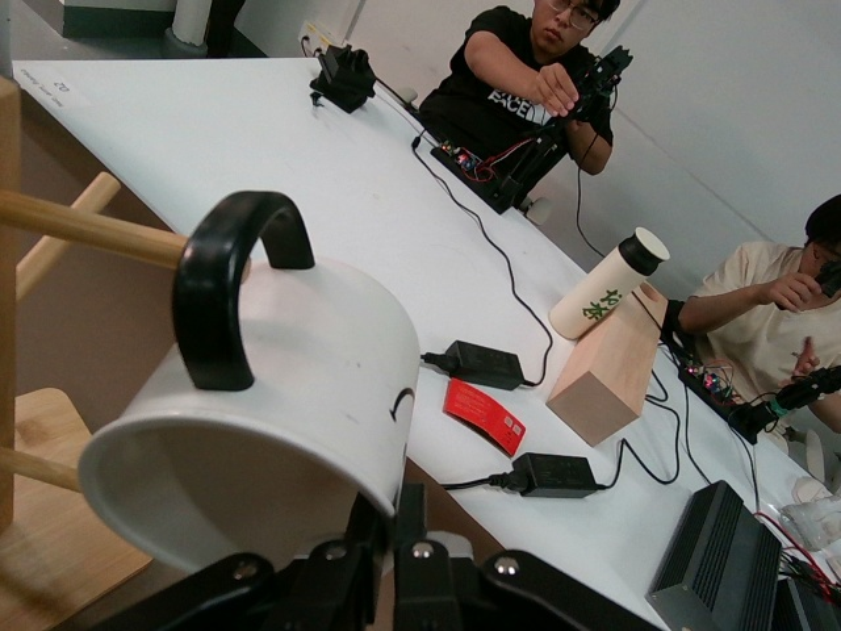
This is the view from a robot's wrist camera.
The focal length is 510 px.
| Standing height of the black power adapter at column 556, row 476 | 2.9 cm |
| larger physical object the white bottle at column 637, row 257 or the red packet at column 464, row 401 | the white bottle |
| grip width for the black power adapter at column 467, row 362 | 5.0 cm |
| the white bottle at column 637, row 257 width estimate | 6.5 cm |
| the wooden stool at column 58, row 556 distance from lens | 33.7 cm |
